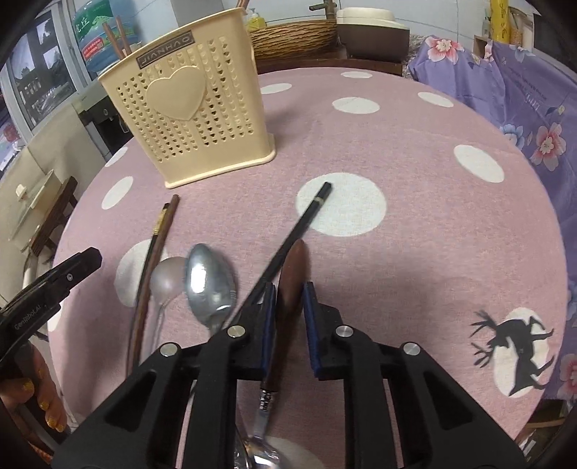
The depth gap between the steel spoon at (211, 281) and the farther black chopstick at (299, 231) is 0.02 m.
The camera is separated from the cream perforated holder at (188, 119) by 0.17 m.
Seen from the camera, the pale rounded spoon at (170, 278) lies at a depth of 0.15 m.
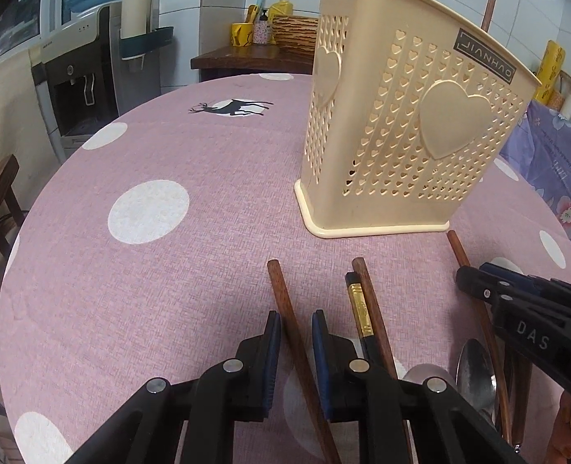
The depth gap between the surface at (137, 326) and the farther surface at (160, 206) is 0.06 m.
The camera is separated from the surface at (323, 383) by 0.07 m.
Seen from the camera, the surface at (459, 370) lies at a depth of 0.11 m.
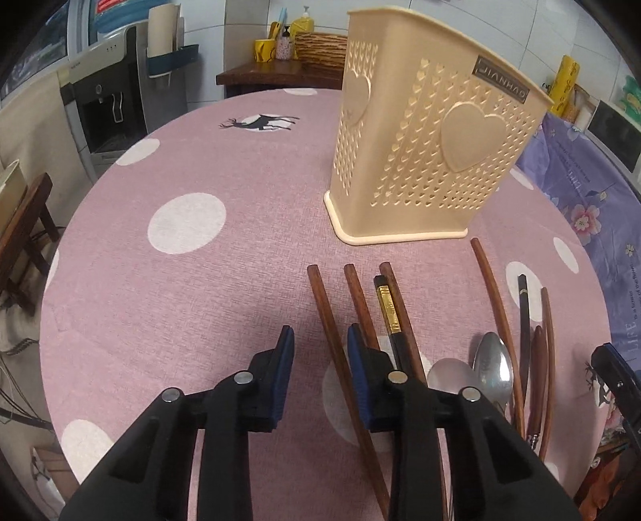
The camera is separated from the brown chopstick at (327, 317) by 0.14 m.
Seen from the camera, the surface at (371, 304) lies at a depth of 0.15 m.
